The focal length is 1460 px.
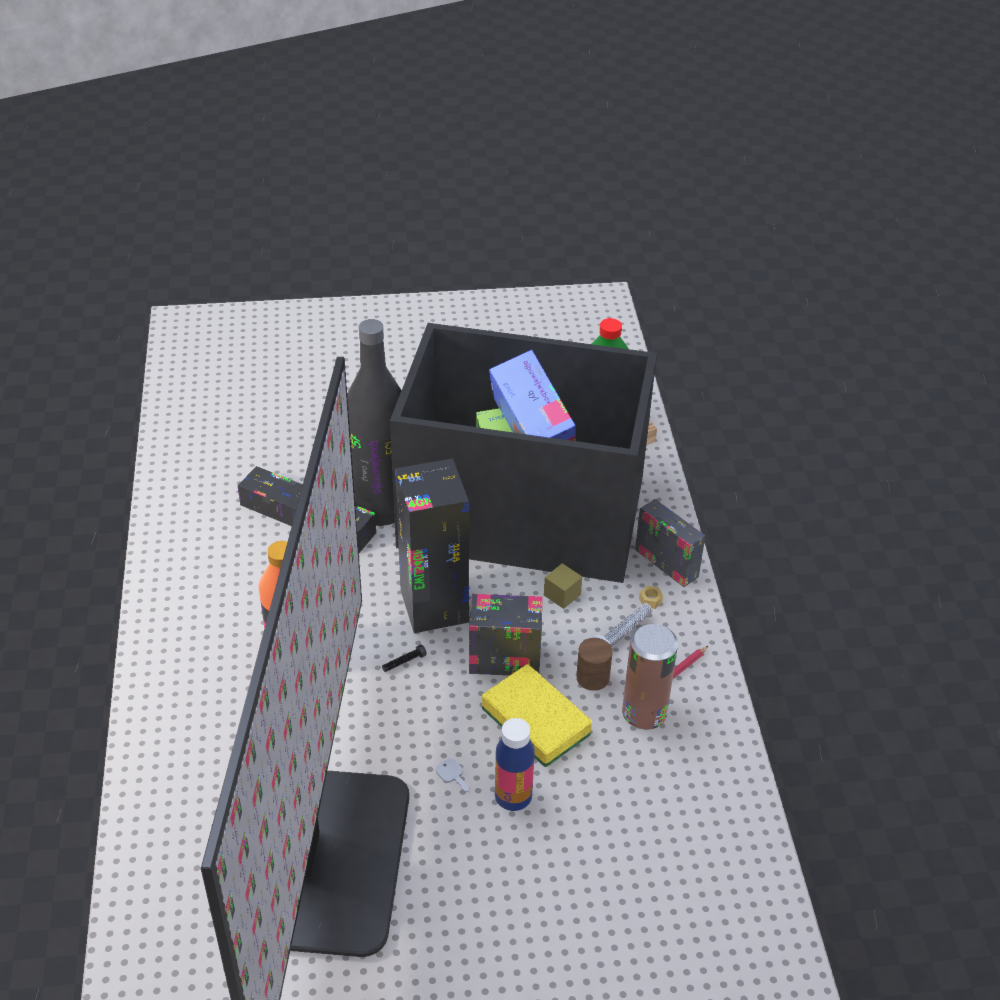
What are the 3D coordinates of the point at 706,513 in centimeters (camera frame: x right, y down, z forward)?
(41.4, 2.7, 291.7)

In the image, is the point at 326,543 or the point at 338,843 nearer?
the point at 326,543

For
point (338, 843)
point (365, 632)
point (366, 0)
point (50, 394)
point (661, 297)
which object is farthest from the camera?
point (366, 0)

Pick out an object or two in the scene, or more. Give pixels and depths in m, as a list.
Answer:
- bolt (405, 658): 1.757 m

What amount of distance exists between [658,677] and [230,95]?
296.4cm

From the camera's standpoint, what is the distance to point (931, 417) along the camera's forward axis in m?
3.14

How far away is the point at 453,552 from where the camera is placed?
1.72 metres

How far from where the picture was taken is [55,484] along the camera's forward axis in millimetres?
2946

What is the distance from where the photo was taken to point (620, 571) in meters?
1.85

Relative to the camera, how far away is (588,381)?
6.223ft

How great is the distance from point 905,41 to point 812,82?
41.8cm

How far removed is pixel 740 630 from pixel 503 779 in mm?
1199

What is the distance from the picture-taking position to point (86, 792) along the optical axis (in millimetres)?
2414

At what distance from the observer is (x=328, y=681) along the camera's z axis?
1.50 metres

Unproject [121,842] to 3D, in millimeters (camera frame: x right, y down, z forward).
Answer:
(-410, 371, 1578)

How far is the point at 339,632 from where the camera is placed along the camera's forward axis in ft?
5.10

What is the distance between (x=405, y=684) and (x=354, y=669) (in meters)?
0.07

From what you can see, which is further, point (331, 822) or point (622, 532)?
point (622, 532)
